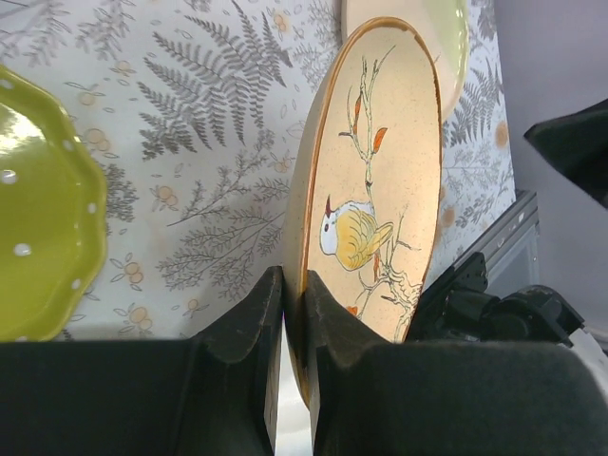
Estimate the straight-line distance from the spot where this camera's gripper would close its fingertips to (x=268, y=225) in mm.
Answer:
193

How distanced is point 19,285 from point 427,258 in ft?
0.89

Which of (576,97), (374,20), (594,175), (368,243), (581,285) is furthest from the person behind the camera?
(581,285)

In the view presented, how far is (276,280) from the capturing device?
0.420 ft

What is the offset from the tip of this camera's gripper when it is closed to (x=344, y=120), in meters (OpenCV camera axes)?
(0.022, -0.066, 0.012)

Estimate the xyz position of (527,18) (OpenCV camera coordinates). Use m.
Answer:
(0.330, -0.304, 0.525)

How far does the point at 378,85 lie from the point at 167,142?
0.546 ft

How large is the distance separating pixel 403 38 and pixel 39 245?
0.24m

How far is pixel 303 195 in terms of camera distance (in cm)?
11.9

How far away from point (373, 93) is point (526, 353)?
16.8cm

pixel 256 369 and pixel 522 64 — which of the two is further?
pixel 522 64

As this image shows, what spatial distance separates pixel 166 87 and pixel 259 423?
0.26 m

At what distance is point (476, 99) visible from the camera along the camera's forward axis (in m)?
0.52

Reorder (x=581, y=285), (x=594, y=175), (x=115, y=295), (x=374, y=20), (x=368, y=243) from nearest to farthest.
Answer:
1. (x=374, y=20)
2. (x=368, y=243)
3. (x=115, y=295)
4. (x=594, y=175)
5. (x=581, y=285)

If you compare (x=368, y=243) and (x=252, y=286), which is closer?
(x=368, y=243)

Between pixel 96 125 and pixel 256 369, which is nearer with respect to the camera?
pixel 256 369

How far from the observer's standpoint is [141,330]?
11.18 inches

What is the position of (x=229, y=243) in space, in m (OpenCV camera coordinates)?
(-0.057, 0.010, 0.319)

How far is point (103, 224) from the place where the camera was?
23.7 centimetres

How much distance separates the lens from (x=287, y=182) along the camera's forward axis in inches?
13.60

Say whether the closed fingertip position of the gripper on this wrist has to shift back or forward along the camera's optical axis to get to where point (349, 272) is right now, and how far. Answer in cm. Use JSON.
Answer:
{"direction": "forward", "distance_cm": 4.8}

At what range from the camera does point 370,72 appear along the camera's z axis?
0.17 meters

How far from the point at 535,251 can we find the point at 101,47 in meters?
0.76

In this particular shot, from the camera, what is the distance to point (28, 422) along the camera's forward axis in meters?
0.03

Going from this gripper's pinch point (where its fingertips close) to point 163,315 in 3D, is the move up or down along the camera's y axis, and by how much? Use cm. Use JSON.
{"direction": "down", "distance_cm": 4.8}

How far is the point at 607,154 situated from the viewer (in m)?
0.30

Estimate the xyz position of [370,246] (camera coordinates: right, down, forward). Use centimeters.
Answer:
(4.3, 0.9, 21.8)
